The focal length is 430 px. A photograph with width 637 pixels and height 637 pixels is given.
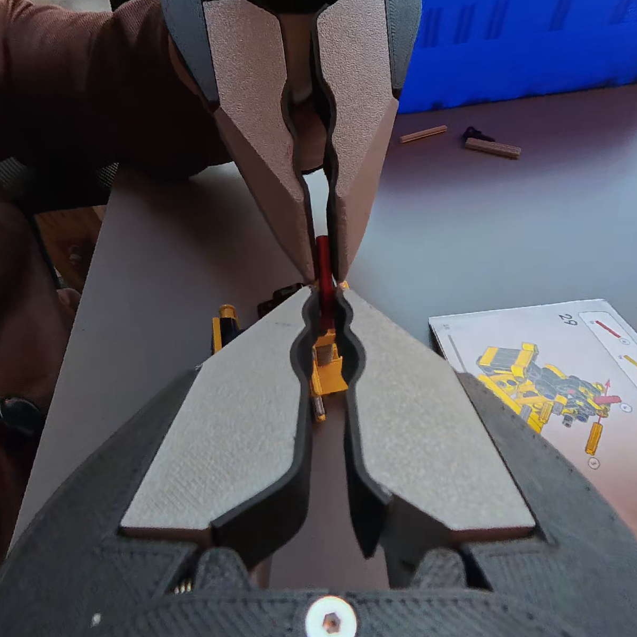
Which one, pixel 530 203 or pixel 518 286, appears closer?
pixel 518 286

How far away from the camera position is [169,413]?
84 millimetres

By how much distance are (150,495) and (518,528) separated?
0.189 ft

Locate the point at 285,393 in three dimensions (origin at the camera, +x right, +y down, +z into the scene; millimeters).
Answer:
(-7, 16, 90)

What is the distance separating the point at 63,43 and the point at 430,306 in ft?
0.92

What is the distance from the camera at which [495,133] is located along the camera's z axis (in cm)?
33.3

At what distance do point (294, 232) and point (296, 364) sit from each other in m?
0.06

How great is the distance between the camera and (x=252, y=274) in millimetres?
262

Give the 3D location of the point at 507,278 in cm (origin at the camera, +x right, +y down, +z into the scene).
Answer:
(11.2, -2.3, 24.9)

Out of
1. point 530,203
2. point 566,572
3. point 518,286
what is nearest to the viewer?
point 566,572

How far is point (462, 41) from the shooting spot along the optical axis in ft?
1.01

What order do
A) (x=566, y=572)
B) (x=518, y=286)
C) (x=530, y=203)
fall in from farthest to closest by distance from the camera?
(x=530, y=203) > (x=518, y=286) > (x=566, y=572)

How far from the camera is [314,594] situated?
5.2cm

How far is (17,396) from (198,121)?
204 mm

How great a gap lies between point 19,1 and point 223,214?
198 mm

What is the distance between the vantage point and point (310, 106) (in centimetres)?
19.4

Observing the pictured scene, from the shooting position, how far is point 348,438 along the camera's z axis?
3.20 inches

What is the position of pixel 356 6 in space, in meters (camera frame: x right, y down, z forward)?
(0.014, -0.109, 0.153)

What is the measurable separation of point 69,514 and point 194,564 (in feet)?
0.07

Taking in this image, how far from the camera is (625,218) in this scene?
10.70 inches

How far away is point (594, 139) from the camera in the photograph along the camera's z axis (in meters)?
0.32
